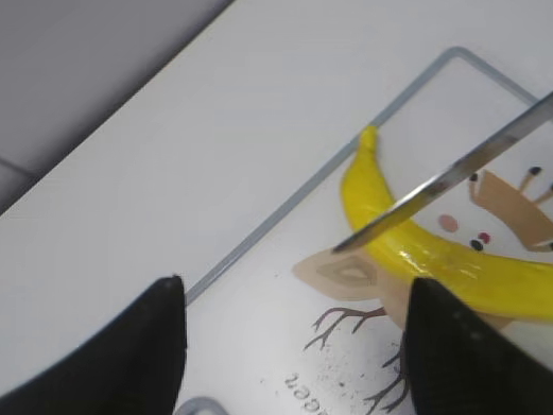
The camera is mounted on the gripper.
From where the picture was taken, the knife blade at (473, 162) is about 36 cm away.
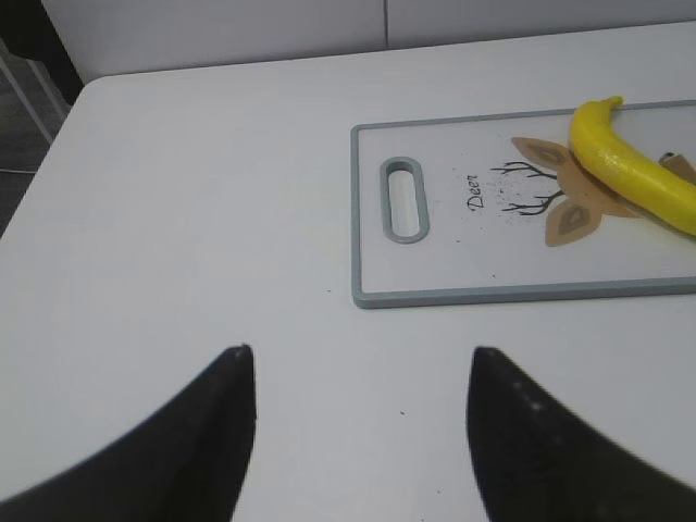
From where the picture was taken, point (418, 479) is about 33 cm away.
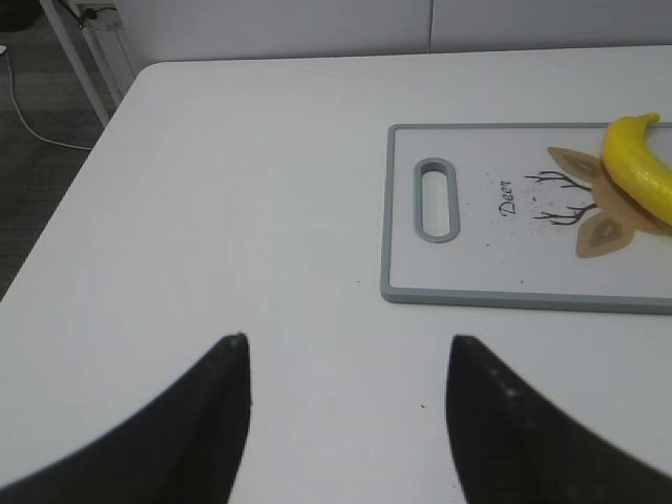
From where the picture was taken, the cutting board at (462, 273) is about 42 cm away.
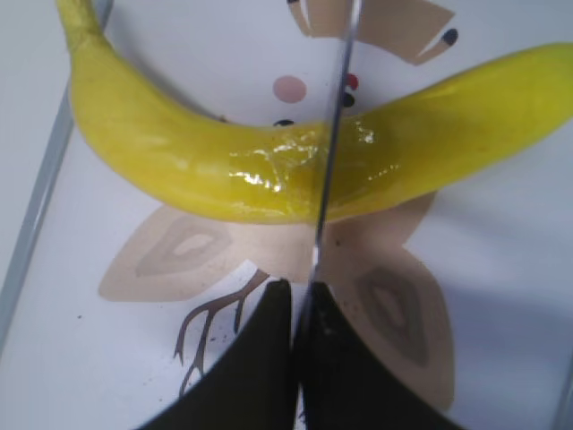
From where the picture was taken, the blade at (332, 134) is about 13 cm away.
